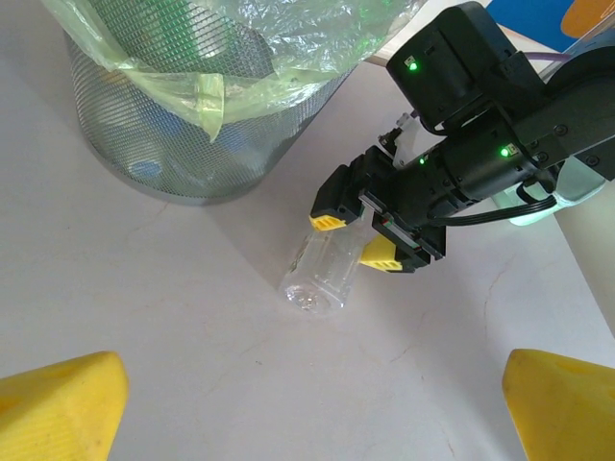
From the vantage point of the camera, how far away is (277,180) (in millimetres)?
452

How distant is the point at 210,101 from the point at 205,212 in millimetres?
174

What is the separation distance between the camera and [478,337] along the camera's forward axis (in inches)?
19.20

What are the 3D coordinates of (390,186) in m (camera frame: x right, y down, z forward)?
(0.070, -0.036, 0.319)

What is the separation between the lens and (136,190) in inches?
14.47

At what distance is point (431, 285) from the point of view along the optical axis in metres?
0.490

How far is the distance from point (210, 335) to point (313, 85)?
230mm

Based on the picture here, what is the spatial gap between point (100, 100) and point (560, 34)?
0.812 metres

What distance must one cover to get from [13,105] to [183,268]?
0.220 metres

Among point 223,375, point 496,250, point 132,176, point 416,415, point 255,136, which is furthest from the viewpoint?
point 496,250

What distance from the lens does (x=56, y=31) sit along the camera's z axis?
40.4 cm

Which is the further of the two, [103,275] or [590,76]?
[103,275]

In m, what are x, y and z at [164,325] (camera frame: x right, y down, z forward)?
(-0.124, 0.082, 0.326)

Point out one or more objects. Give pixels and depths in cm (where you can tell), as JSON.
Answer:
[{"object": "bench", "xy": [145, 307], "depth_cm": 32.6}, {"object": "mesh-walled bin", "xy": [184, 134]}, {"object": "clear bottle", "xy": [317, 279]}]

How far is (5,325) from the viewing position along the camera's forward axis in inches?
10.91

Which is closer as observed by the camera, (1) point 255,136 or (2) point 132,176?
(1) point 255,136

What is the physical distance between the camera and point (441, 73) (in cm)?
25.0

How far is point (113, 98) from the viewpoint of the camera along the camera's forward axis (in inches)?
11.17
